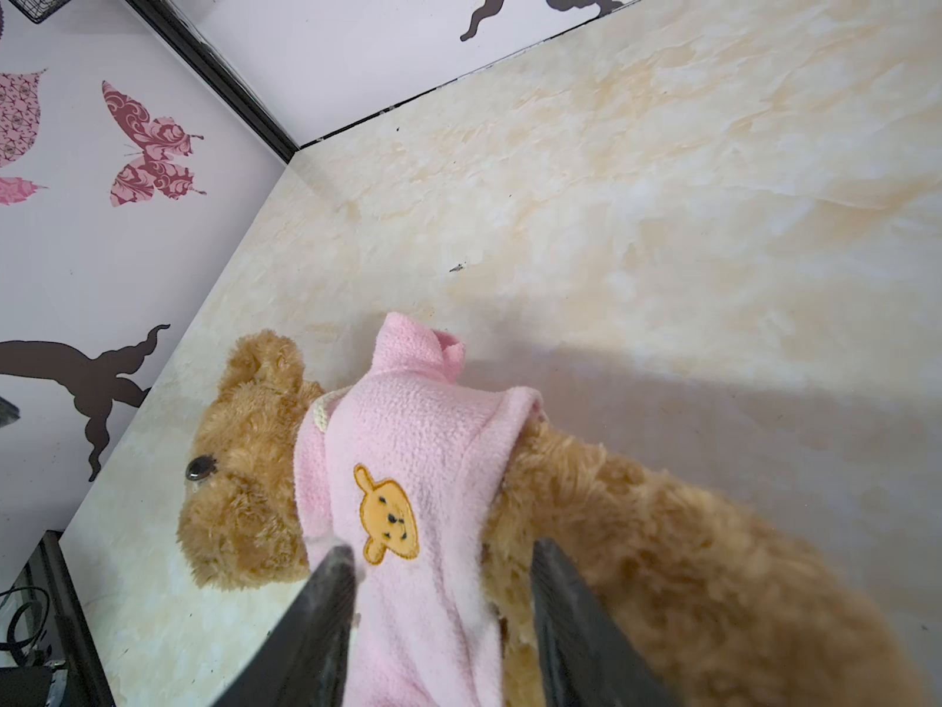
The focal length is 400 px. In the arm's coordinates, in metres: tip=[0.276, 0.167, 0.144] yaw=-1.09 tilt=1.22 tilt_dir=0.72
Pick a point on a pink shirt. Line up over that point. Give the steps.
Pink shirt: pixel (411, 440)
Going straight down, the gripper lands at: (508, 586)
Gap right in the image ≈ -0.026 m
Gap up in the image ≈ 0.045 m
Image right, in the arm's axes = (cos(yaw), sin(yaw)) = (cos(-1.09), sin(-1.09)) = (0.462, -0.887)
Image up, in the arm's axes = (-sin(yaw), cos(yaw)) = (0.887, 0.462)
Move = gap right × image right + gap up × image up = -0.026 × (0.462, -0.887) + 0.045 × (0.887, 0.462) = (0.028, 0.044) m
Target = tip + move = (0.276, 0.167) + (0.028, 0.044) = (0.304, 0.211) m
Distance to move = √(0.028² + 0.044²) = 0.052 m
Lined up before moving (within 0.02 m)? 0.052 ≥ 0.02, so no
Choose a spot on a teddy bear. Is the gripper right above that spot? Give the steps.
Teddy bear: pixel (246, 489)
Going straight down, the gripper lands at: (508, 586)
Gap right in the image ≈ -0.135 m
Gap up in the image ≈ 0.051 m
Image right, in the arm's axes = (cos(yaw), sin(yaw)) = (cos(-1.09), sin(-1.09)) = (0.462, -0.887)
Image up, in the arm's axes = (-sin(yaw), cos(yaw)) = (0.887, 0.462)
Move = gap right × image right + gap up × image up = -0.135 × (0.462, -0.887) + 0.051 × (0.887, 0.462) = (-0.017, 0.143) m
Target = tip + move = (0.276, 0.167) + (-0.017, 0.143) = (0.259, 0.310) m
Distance to move = √((-0.017)² + 0.143²) = 0.144 m
Lined up (within 0.02 m)? 0.144 ≥ 0.02, so no
